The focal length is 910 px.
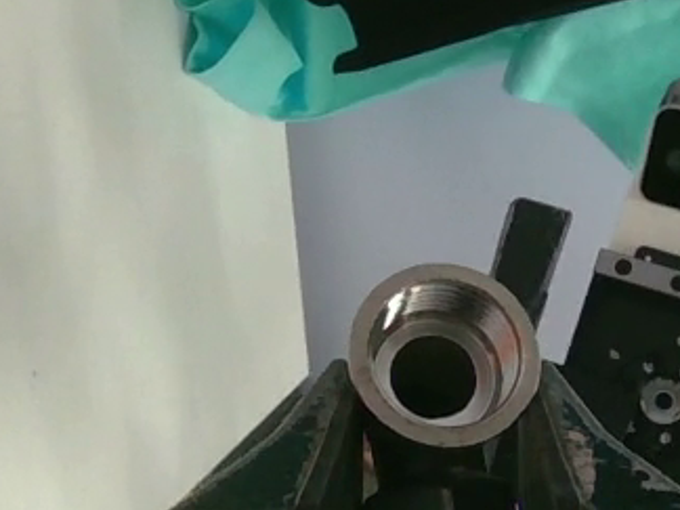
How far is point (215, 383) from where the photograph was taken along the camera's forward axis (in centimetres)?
63.8

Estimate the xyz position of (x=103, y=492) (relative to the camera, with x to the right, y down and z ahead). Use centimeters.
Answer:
(-12.2, 12.5, 49.5)

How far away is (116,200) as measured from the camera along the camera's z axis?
20.45 inches

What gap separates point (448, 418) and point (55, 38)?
1.291 feet

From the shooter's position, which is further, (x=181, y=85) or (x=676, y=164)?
(x=181, y=85)

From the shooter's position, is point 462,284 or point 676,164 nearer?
point 462,284

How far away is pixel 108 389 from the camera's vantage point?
0.51m

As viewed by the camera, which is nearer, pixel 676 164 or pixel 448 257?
pixel 676 164

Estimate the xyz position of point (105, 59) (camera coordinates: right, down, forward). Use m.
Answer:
(-0.125, -0.106, 0.516)

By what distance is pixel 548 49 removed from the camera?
0.56 m

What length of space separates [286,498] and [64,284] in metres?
0.40

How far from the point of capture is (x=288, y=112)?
706 millimetres

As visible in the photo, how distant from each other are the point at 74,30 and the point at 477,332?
407mm

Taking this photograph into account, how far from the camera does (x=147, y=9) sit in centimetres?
56.5

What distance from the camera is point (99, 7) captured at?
512mm

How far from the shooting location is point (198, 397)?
0.61 m

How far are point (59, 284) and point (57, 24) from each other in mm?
130

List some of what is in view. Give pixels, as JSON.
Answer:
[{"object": "water faucet", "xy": [443, 357]}]
